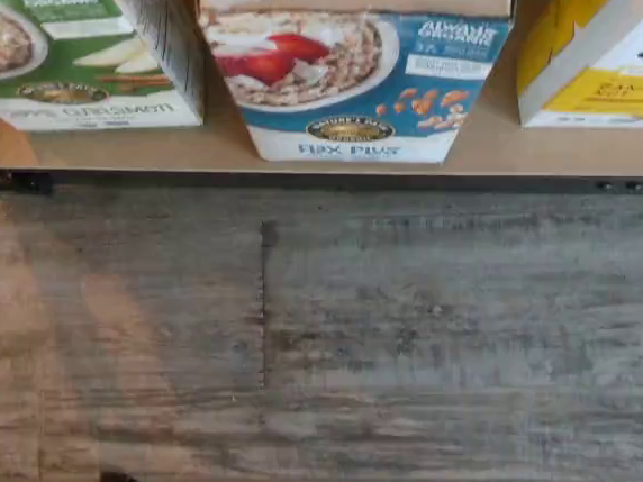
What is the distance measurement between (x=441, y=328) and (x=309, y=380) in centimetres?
11.1

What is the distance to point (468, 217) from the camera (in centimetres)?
53.4

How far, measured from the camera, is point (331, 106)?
0.352m

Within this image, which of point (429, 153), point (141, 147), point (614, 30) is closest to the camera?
point (614, 30)

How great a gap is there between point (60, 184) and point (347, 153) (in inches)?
10.36

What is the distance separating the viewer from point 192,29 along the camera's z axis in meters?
0.435

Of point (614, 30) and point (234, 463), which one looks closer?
point (614, 30)

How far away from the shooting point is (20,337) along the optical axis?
546 mm

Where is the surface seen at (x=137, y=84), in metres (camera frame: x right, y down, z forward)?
(-0.102, -0.087, 0.382)

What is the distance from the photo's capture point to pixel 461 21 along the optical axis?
26.4cm

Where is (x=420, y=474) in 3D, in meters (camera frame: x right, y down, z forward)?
(0.076, 0.180, 0.520)

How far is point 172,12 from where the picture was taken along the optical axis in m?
0.380

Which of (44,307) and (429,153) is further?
(44,307)

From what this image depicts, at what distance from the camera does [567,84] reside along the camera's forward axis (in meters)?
0.370

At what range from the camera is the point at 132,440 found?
0.534 m

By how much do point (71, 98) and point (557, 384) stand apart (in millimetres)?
397

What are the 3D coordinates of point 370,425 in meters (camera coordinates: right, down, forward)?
(0.038, 0.143, 0.524)

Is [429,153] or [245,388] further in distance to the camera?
[245,388]

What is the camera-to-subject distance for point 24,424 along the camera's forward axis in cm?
54.1

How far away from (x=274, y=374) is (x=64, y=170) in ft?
0.712

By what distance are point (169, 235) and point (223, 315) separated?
0.255 ft

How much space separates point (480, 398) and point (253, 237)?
21.7cm

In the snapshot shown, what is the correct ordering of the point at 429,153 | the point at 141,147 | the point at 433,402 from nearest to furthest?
the point at 429,153 → the point at 141,147 → the point at 433,402
